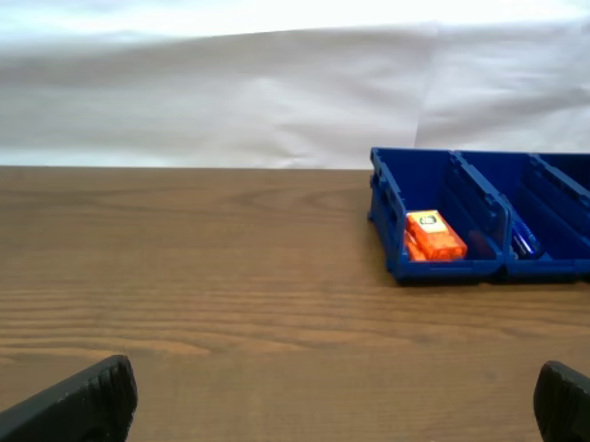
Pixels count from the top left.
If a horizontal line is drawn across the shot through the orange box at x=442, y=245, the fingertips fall below it.
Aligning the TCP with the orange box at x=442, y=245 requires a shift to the right.
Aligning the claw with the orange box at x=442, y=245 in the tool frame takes 89mm to the right and 109mm down.
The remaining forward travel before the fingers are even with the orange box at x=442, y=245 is 274mm.
